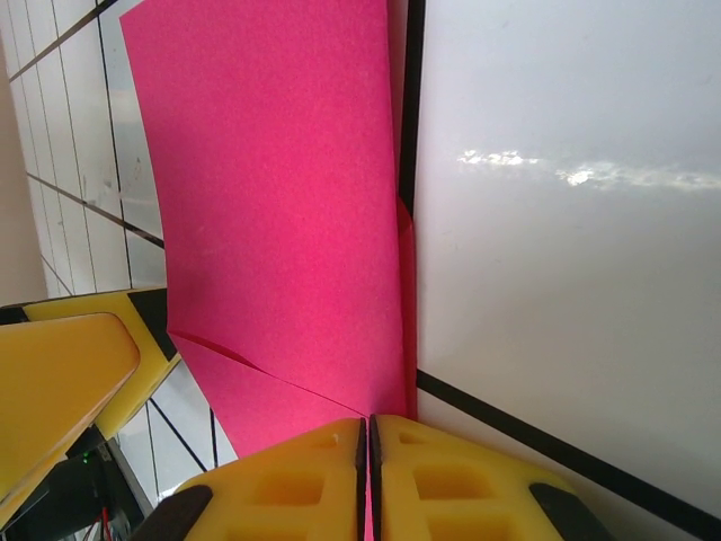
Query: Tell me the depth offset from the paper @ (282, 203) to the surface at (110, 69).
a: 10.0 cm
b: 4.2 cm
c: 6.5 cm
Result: a
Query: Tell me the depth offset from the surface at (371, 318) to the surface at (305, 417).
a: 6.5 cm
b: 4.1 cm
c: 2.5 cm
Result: c
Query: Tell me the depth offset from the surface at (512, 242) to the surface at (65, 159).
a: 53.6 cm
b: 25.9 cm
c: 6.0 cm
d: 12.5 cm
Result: b
